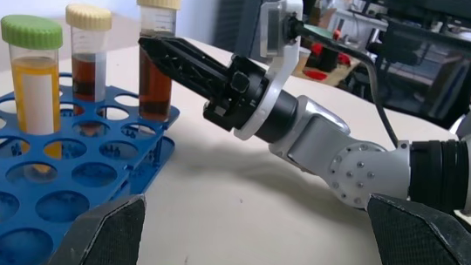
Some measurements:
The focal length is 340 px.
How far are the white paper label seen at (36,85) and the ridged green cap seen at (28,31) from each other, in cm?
I'd say 3.6 centimetres.

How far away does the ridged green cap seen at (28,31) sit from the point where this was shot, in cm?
I'd say 20.8 centimetres.

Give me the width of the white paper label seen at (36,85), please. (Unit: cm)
1.8 centimetres wide.

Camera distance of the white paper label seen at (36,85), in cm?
Close to 22.9 centimetres.

